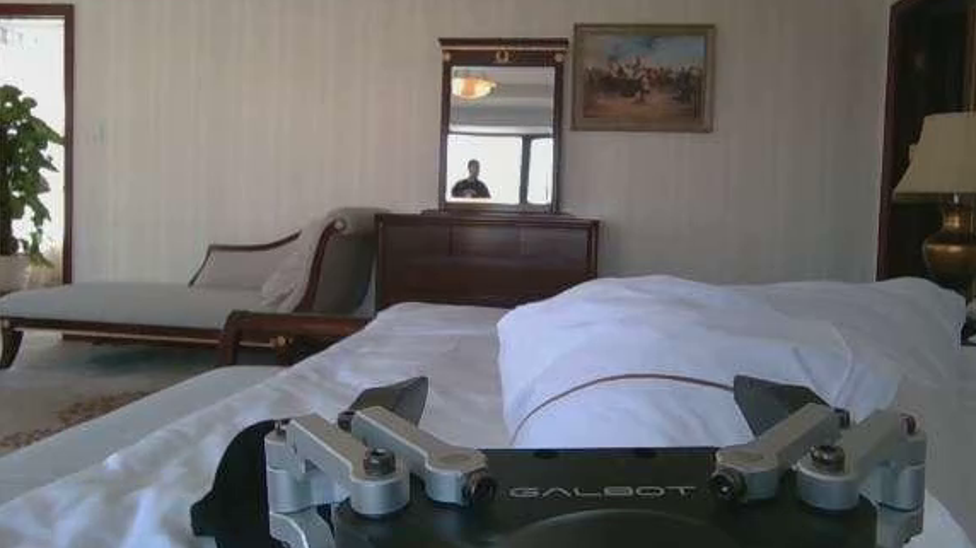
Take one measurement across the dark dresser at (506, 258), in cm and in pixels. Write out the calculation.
True size ~ 113.9 cm
Edge pixels: (377, 260), (595, 257)
Apparent size = sqrt((595 - 377)**2 + (260 - 257)**2) = 218 px
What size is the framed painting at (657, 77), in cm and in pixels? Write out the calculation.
True size ~ 78.3 cm
Edge pixels: (574, 76), (713, 78)
Apparent size = sqrt((713 - 574)**2 + (78 - 76)**2) = 139 px
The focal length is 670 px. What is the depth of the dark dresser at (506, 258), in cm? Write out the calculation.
Depth = focal length * true size / apparent size = 670 * 113.9 / 218 = 350.1 cm
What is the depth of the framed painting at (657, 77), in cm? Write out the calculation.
Depth = focal length * true size / apparent size = 670 * 78.3 / 139 = 377.4 cm
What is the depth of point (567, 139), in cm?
389.5
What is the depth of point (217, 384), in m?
1.73
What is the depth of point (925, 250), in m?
2.52
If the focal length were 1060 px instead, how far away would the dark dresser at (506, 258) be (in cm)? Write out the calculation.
Depth = focal length * true size / apparent size = 1060 * 113.9 / 218 = 553.8 cm
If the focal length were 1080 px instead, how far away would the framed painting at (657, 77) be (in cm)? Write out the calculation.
Depth = focal length * true size / apparent size = 1080 * 78.3 / 139 = 608.4 cm
